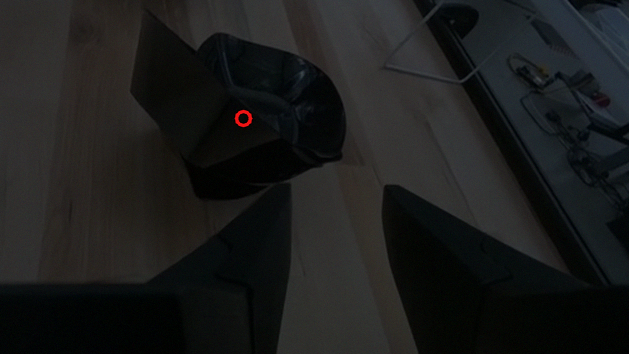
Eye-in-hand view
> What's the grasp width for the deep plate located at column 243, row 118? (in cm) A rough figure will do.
About 11 centimeters across.
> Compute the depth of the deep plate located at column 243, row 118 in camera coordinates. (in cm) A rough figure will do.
It's 16 centimeters away.
